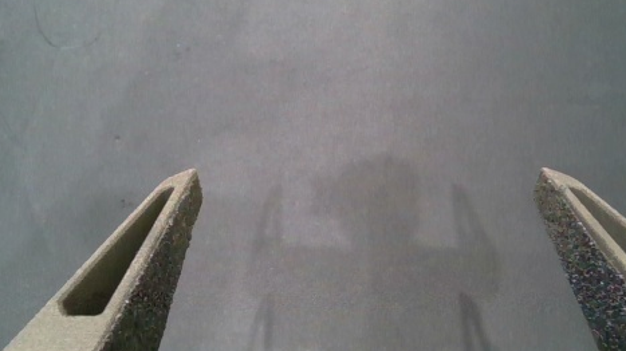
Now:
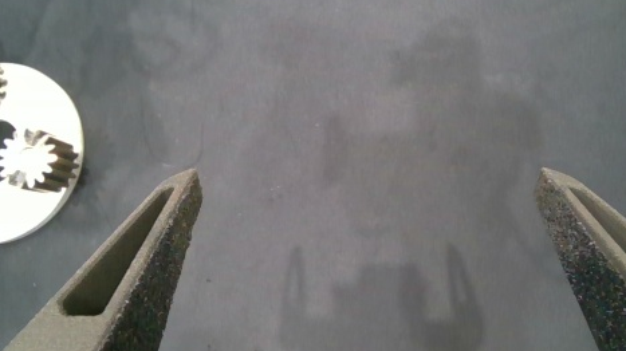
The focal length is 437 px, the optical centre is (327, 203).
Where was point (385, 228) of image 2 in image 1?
[300, 53]
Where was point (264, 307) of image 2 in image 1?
[184, 149]
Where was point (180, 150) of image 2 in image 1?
[78, 32]
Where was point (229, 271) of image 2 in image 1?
[141, 124]
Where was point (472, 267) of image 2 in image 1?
[394, 67]
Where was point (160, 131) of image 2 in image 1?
[55, 22]
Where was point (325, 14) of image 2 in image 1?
out of view
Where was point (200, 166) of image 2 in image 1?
[100, 42]
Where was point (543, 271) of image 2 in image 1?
[462, 56]
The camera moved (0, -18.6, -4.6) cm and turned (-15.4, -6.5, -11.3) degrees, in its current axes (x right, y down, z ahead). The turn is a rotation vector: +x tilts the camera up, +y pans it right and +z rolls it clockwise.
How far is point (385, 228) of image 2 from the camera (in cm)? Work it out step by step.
Same point in image 1: (300, 53)
Lens distortion: small
Without the rotation = (300, 53) rotated by (15.4, 6.5, 11.3) degrees = (397, -93)
Disparity in y = -93 − 228 = -321 px
Pixels from centre = -93 − 203 = -296 px
Depth = (focal length × move down − pixels from centre × move ahead) / disparity = (437 × (-18.6) − (-296) × (-4.6)) / (-321) = (-8128.2 − 1361.6) / (-321) = -9489.8 / (-321) = 29.6 cm
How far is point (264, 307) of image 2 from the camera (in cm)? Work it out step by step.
Same point in image 1: (184, 149)
Lens distortion: small
Without the rotation = (184, 149) rotated by (15.4, 6.5, 11.3) degrees = (254, 2)
Disparity in y = 2 − 307 = -305 px
Pixels from centre = 2 − 203 = -201 px
Depth = (focal length × move down − pixels from centre × move ahead) / disparity = (437 × (-18.6) − (-201) × (-4.6)) / (-305) = (-8128.2 − 924.6) / (-305) = -9052.8 / (-305) = 29.7 cm
